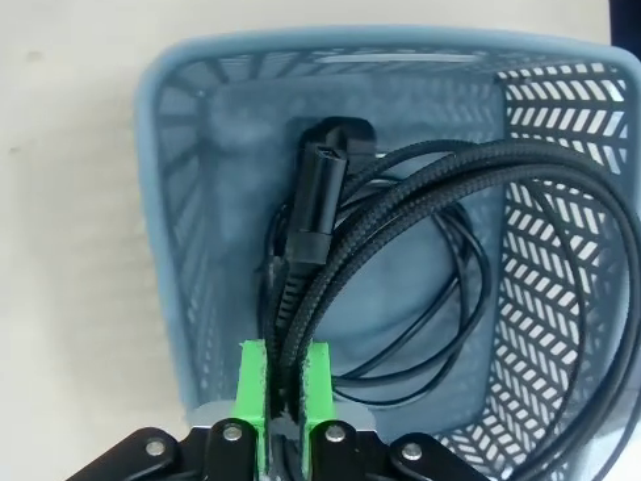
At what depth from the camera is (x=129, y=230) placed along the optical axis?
281 millimetres

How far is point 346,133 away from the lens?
25.2 centimetres

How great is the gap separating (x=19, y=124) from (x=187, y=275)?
0.17m

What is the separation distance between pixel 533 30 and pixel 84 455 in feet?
1.52

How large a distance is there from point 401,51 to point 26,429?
367 mm

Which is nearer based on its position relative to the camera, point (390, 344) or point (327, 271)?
point (327, 271)

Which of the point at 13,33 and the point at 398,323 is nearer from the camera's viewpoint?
the point at 13,33

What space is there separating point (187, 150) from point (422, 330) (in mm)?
206

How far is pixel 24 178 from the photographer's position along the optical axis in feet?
0.84

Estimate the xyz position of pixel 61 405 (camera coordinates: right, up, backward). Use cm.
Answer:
(-19.4, -12.2, -30.5)

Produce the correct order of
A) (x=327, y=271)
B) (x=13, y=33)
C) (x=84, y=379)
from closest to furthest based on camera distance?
1. (x=327, y=271)
2. (x=13, y=33)
3. (x=84, y=379)

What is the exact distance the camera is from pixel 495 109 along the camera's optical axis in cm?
29.6

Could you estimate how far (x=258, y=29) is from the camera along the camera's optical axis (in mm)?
260

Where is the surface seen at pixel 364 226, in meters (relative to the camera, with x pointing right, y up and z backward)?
(0.012, 0.004, -0.129)

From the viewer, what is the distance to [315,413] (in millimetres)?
110

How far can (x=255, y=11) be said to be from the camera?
0.26 meters

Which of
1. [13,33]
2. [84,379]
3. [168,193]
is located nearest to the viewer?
[168,193]

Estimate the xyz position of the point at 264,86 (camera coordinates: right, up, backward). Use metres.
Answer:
(-0.033, 0.090, -0.267)

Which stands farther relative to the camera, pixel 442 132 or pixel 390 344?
pixel 390 344

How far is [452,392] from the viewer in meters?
0.36

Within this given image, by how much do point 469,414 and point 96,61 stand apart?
37.9cm

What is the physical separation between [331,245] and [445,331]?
0.24m

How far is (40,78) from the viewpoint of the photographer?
242 mm
